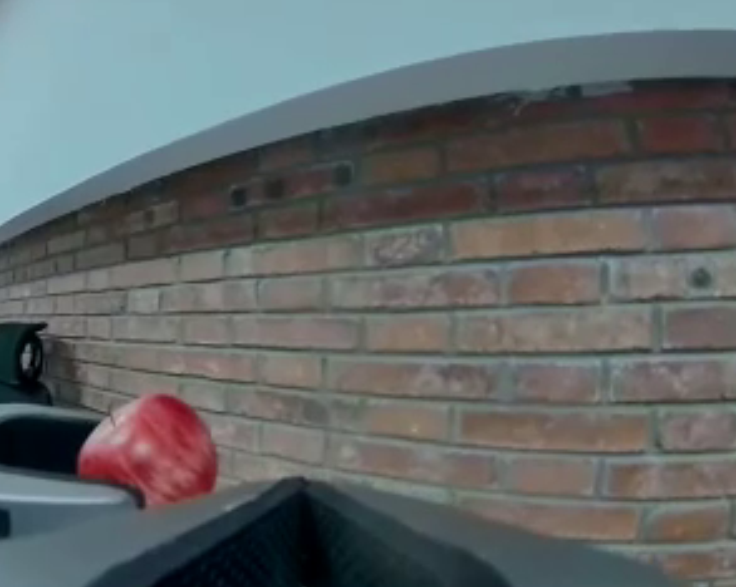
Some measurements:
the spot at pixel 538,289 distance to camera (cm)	43.2
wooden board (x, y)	Not in view
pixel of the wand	Wand not visible
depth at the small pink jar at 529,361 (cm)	Not in this picture
